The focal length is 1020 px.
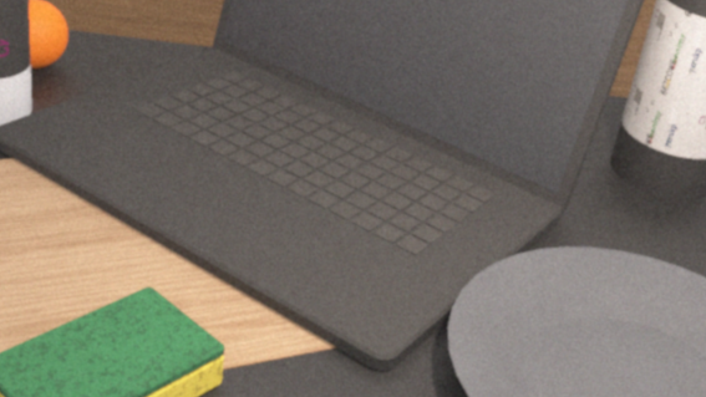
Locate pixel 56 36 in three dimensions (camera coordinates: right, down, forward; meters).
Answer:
(-0.240, -0.132, 0.842)

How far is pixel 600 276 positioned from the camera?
68.5 cm

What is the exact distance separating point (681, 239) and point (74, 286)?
0.44 metres

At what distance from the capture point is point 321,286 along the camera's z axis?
25.33 inches

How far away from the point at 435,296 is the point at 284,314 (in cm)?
9.6

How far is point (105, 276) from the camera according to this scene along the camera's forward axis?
643 mm

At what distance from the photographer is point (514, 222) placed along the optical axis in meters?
0.74

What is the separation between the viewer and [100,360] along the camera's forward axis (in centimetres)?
54.1

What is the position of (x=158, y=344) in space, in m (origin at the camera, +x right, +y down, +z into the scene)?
(-0.103, 0.078, 0.557)

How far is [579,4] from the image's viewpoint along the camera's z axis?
28.83 inches

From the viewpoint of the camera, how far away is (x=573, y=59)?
741 mm

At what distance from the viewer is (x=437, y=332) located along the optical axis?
63.8cm

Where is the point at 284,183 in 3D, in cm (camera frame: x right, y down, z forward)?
(-4.9, -1.1, 73.9)

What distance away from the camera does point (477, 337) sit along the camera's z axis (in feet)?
2.01
